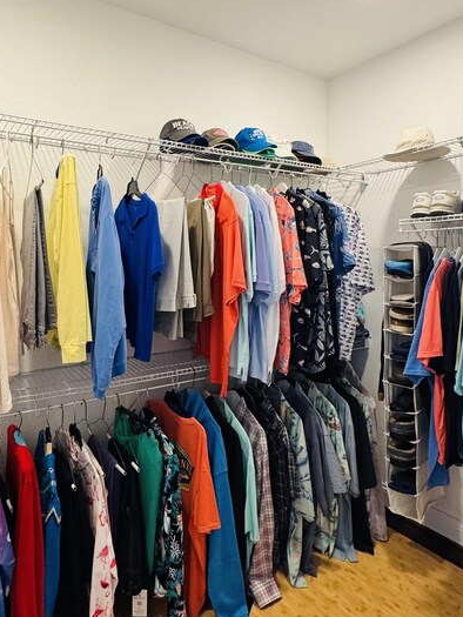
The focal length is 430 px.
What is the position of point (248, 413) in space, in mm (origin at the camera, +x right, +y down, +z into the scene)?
(62, 477, 2111)

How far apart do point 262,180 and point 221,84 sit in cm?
59

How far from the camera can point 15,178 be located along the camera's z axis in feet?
5.49

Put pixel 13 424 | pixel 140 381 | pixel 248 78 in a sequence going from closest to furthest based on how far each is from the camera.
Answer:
1. pixel 13 424
2. pixel 140 381
3. pixel 248 78

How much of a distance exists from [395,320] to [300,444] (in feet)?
2.46

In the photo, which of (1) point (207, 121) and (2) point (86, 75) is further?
(1) point (207, 121)

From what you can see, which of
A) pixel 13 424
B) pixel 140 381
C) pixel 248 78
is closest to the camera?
pixel 13 424

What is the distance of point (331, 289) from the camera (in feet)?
6.97

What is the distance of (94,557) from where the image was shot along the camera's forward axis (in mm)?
1522

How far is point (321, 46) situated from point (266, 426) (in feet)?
6.82

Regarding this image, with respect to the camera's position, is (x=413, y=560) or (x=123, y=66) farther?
(x=413, y=560)

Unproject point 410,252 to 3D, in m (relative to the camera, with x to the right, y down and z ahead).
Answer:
(0.86, -0.29, 2.26)

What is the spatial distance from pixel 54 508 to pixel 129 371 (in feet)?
2.35

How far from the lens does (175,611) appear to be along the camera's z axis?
69.6 inches

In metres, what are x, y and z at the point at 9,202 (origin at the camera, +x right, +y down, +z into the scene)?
(-0.76, -0.36, 1.37)

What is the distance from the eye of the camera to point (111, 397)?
204 cm

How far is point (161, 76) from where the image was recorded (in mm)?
2080

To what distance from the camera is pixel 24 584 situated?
1.39 meters

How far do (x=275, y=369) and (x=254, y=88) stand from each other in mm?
1625

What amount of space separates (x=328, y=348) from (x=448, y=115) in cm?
136

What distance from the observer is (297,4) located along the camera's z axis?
2.00 metres

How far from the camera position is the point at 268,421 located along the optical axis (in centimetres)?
215

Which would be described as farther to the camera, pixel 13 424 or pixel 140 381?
pixel 140 381
